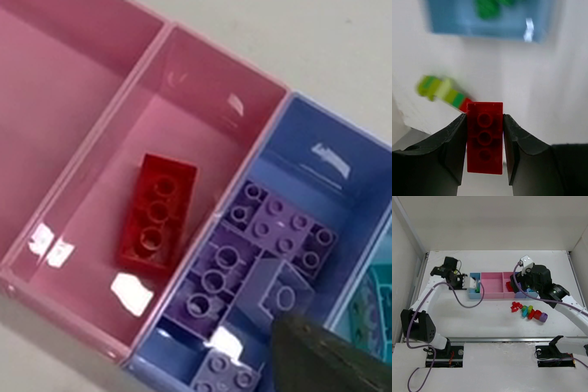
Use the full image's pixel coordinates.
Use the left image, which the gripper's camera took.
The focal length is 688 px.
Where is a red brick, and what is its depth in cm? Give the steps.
Pixel: (156, 212)
Opposite edges: (141, 276), (170, 159)
Span in pixels = sqrt((170 - 141)**2 + (276 - 159)**2) = 121 px
True span ~ 7.0 cm
Distance = focal length * true span / span in pixels = 688 * 7.0 / 121 = 39.8 cm
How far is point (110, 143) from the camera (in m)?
0.389
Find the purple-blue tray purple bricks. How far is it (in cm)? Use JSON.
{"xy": [257, 273], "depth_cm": 37.6}
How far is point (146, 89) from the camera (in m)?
0.399
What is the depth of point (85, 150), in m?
0.349
